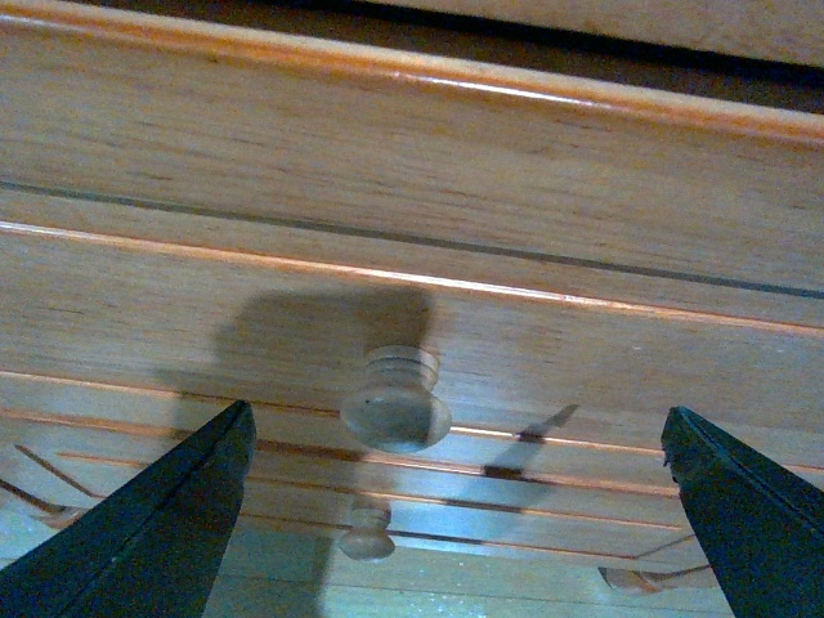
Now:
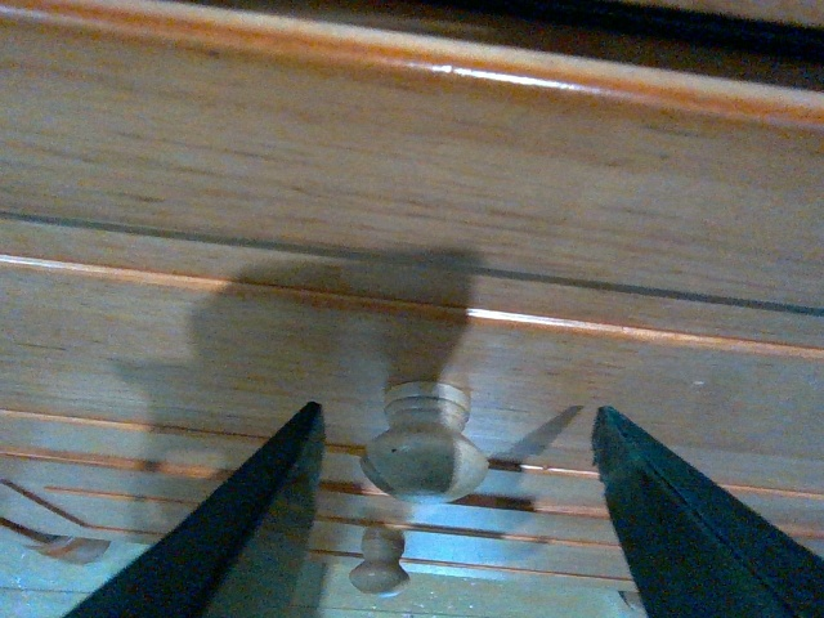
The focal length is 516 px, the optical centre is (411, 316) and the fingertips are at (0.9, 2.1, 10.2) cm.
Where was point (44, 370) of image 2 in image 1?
[63, 333]
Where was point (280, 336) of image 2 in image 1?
[271, 302]
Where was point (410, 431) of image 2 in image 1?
[382, 386]
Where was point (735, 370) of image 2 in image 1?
[666, 336]
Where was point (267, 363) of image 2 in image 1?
[262, 328]
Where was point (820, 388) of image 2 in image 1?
[741, 354]
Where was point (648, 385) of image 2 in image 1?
[593, 350]
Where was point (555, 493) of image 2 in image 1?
[530, 461]
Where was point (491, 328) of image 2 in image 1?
[449, 295]
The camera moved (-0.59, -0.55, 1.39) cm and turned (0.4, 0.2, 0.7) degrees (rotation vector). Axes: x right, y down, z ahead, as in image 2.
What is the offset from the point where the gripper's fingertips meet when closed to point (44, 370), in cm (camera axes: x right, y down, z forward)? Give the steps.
Same point in image 1: (63, 333)
Lens distortion: small
With the camera's turn undone = (63, 333) rotated by (-0.4, -0.2, -0.7) degrees = (61, 341)
Shift in y = 341 - 370 = -29 px
Pixels from centre = 341 - 316 = 25 px
Depth = (focal length × move down - pixels from centre × move ahead) / shift = (516 × (-0.55) - 25 × 1.39) / (-29) = (-283.8 - 34.75) / (-29) = -318.55 / (-29) = 11.0 cm
Right of the camera = (x - centre x) × depth / focal length = (44 - 411) × 11.0 / 516 = -7.8 cm
Down from the camera = (y - centre y) × depth / focal length = (370 - 316) × 11.0 / 516 = 1.2 cm
Offset = (right, down, depth) - fingertips = (-7.8, 1.2, 11.0) - (0.9, 2.1, 10.2) = (-8.7, -0.9, 0.8) cm
If I closed now, would that point be between the fingertips? no
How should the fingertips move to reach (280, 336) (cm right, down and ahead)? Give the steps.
Same point in image 1: (271, 302)
Lens distortion: small
With the camera's turn undone = (271, 302) rotated by (-0.4, -0.2, -0.7) degrees = (269, 307)
Shift in y = 307 - 336 = -29 px
Pixels from centre = 307 - 316 = -9 px
Depth = (focal length × move down - pixels from centre × move ahead) / shift = (516 × (-0.55) - (-9) × 1.39) / (-29) = (-283.8 - (-12.51)) / (-29) = -271.29 / (-29) = 9.4 cm
Right of the camera = (x - centre x) × depth / focal length = (280 - 411) × 9.4 / 516 = -2.4 cm
Down from the camera = (y - centre y) × depth / focal length = (336 - 316) × 9.4 / 516 = 0.4 cm
Offset = (right, down, depth) - fingertips = (-2.4, 0.4, 9.4) - (0.9, 2.1, 10.2) = (-3.3, -1.7, -0.8) cm
If I closed now, would that point be between the fingertips? no
